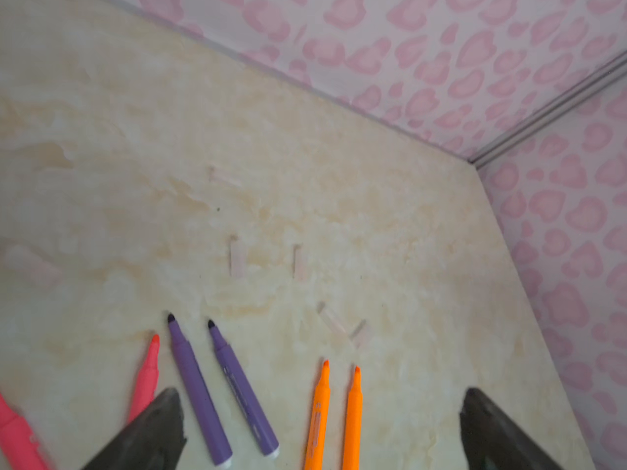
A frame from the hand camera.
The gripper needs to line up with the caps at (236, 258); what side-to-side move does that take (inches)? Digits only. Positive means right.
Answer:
-3.3
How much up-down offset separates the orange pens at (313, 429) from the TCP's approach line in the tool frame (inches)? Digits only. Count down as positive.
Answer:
8.9
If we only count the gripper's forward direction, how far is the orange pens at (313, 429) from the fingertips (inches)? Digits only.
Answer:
5.5
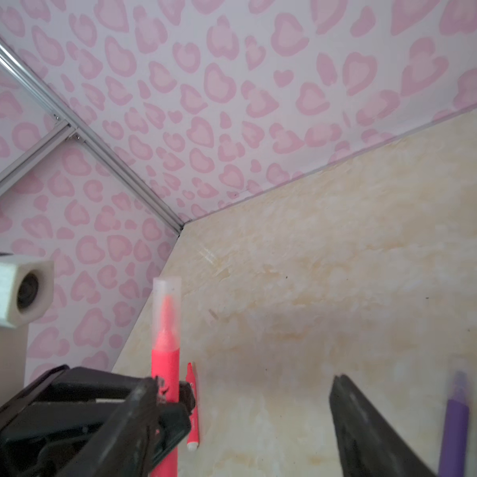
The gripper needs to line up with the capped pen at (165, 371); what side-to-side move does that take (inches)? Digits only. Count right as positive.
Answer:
-1.5
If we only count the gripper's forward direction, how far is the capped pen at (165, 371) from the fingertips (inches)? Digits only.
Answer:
1.4
